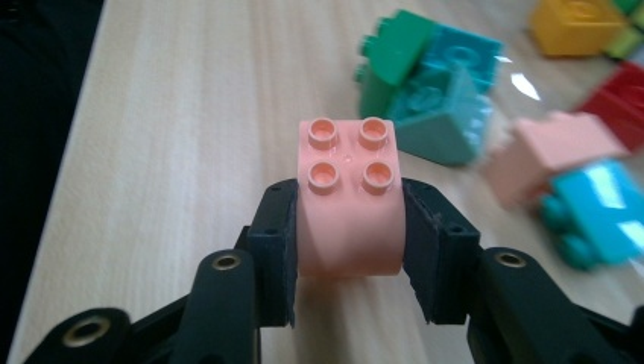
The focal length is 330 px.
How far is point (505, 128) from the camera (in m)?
0.160
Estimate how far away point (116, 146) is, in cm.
14.5
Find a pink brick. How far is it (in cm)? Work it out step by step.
Pixel: (350, 199)
Endpoints: (298, 197), (401, 197)
Apparent size = 401 − 298 = 103 px
True size ≈ 3.0 cm
Distance from the camera = focal length × true size ÷ apparent size = 330 × 3.0 ÷ 103 = 9.6 cm
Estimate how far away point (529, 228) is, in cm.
13.4
